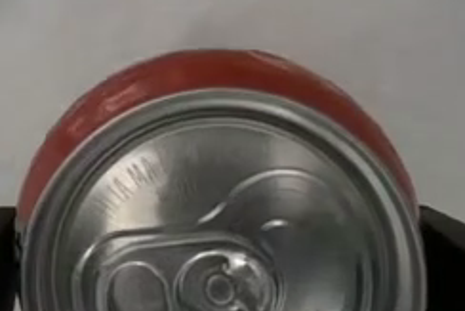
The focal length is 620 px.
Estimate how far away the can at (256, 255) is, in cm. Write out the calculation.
Physical span ≈ 5.8 cm
Edge pixels: (21, 255), (422, 255)
Span in pixels = 422 − 21 = 401 px
Depth = focal length × physical span / span in pixels = 620 × 5.8 / 401 = 9.0 cm
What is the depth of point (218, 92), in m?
0.086
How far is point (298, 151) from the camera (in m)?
0.087
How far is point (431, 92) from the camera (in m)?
0.202
